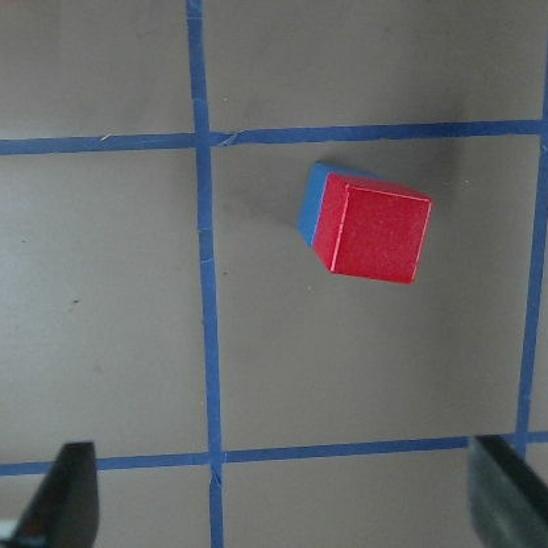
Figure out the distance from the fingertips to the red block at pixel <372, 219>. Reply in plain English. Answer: The gap between the jaw tips and the red block at pixel <372, 219> is about 18.9 cm.
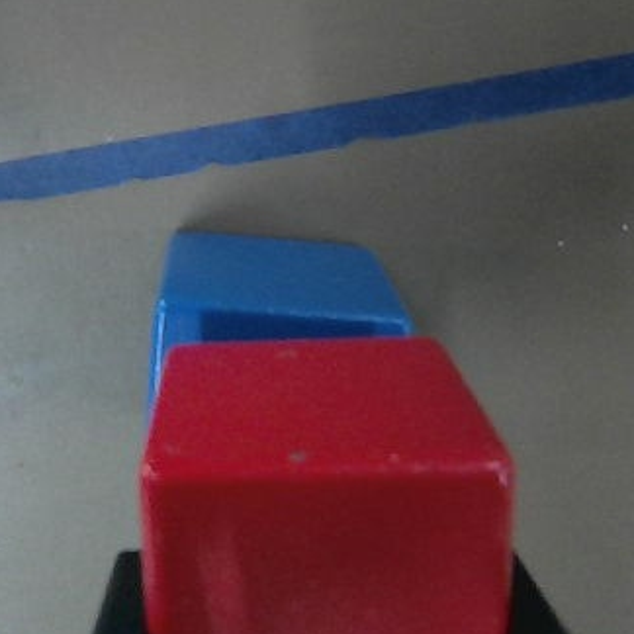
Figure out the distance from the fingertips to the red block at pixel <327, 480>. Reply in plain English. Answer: The gap between the jaw tips and the red block at pixel <327, 480> is about 4.8 cm.
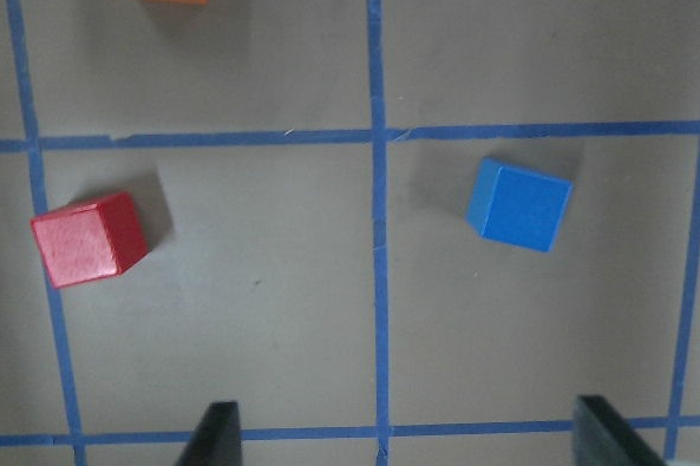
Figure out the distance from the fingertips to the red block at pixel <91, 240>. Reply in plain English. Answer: The gap between the jaw tips and the red block at pixel <91, 240> is about 27.2 cm.
